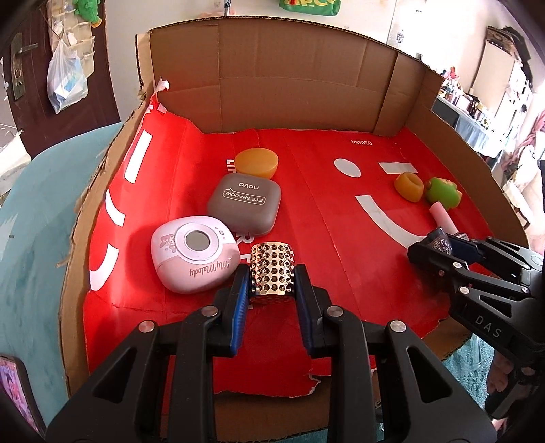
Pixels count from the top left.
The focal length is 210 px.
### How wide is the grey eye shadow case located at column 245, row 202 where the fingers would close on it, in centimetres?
5

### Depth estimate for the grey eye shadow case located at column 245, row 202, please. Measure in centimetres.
14

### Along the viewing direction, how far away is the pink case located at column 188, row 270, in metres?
0.10

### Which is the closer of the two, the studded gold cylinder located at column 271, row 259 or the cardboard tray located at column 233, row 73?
studded gold cylinder

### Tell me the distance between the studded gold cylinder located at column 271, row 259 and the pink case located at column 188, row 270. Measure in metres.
0.04

